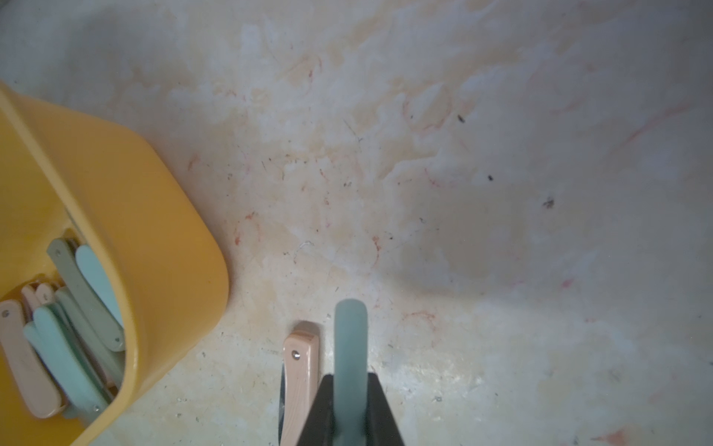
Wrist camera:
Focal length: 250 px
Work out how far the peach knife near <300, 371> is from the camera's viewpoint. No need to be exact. ~15cm
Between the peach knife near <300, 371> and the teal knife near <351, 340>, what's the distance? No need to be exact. ~8cm
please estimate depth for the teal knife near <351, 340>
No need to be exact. ~8cm
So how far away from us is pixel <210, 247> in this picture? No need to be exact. ~14cm
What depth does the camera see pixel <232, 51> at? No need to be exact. ~14cm
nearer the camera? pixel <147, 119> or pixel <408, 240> Pixel <408, 240>
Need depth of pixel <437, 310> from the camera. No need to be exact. ~13cm
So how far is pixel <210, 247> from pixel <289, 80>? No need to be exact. ~10cm
